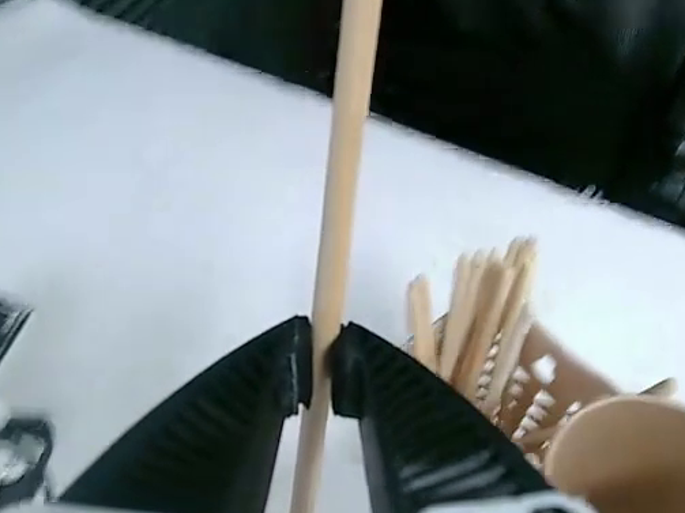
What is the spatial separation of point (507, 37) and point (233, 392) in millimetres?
696

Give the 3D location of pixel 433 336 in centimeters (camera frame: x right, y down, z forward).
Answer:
(4.1, 3.6, 27.6)

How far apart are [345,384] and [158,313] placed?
0.358 meters

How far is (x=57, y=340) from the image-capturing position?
45.0 cm

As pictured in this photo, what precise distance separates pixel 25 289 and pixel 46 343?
0.056 m

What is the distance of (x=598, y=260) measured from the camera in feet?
1.515

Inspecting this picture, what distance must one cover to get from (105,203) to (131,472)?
1.553 ft

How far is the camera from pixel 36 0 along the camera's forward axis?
71.6cm

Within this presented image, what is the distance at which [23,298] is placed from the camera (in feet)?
1.551

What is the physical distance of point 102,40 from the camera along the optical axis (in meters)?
0.664

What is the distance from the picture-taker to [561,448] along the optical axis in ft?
0.692

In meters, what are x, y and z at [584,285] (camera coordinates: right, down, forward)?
(0.179, 0.021, 0.450)

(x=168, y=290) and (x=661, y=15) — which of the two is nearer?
(x=168, y=290)

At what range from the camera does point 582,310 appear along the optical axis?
1.437 ft

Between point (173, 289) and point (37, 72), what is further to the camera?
point (37, 72)

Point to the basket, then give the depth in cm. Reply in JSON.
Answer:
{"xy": [533, 384], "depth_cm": 28.1}

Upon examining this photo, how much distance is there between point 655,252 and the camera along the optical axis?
18.22 inches

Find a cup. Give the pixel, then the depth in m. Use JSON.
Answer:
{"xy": [642, 471], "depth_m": 0.238}
